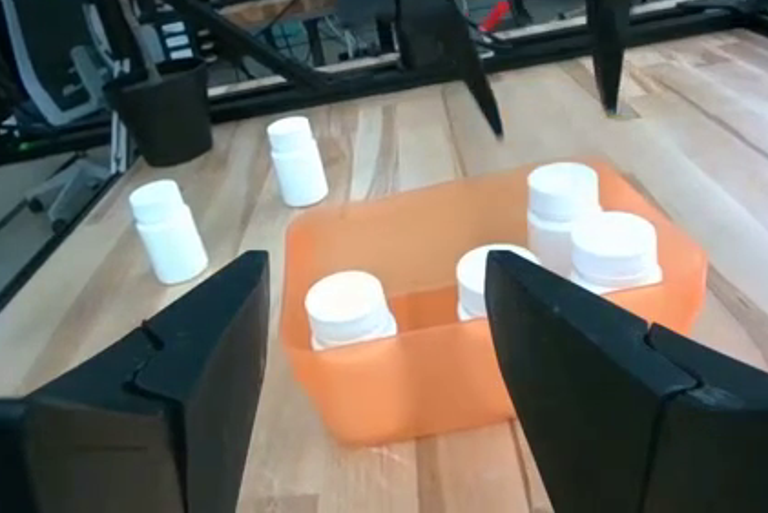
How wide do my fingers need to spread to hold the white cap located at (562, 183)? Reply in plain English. roughly 0.031 m
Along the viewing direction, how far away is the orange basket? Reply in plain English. The depth is 0.255 m.
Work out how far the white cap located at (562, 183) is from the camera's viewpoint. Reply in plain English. Maybe 0.276 m.
